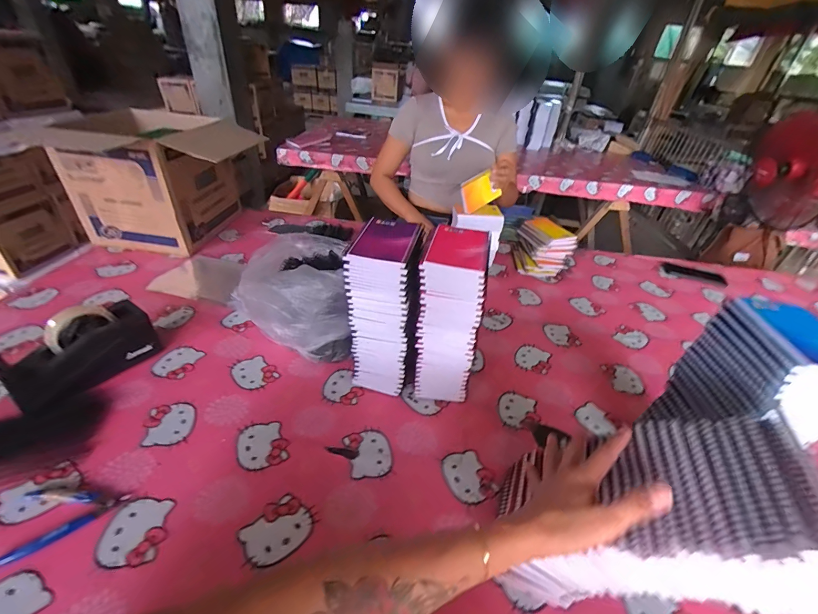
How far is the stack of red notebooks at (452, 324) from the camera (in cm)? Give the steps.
Opposite edges: (457, 227), (441, 401)
Actual span ≈ 29.4 cm
Apparent span = √((457 − 441)² + (401 − 227)²) = 175 px
Focal length ≈ 360 px
Depth = focal length × actual span / apparent span = 360 × 29.4 / 175 = 60.5 cm
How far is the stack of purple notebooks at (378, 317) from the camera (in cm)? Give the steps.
Opposite edges: (385, 220), (373, 391)
Actual span ≈ 29.1 cm
Apparent span = √((385 − 373)² + (391 − 220)²) = 171 px
Depth = focal length × actual span / apparent span = 360 × 29.1 / 171 = 61.3 cm
